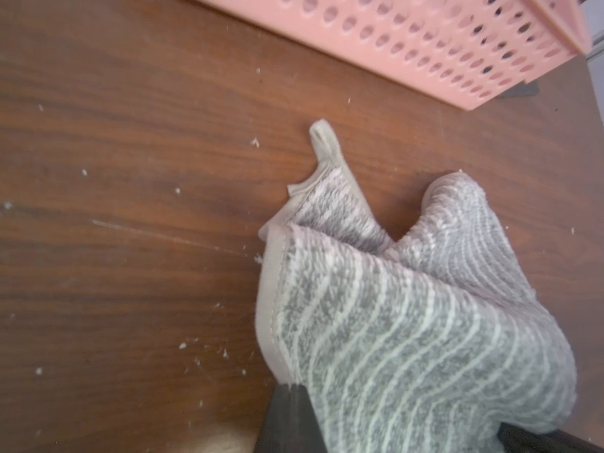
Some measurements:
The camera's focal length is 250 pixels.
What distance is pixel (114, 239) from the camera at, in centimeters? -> ~11.7 centimeters
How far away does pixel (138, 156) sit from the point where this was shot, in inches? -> ~5.1 inches
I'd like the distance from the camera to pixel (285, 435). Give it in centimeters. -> ~6.4 centimeters
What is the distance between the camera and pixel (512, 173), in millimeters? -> ~302 millimeters
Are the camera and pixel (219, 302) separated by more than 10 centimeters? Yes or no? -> yes
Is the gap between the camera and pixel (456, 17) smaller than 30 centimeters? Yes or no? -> yes
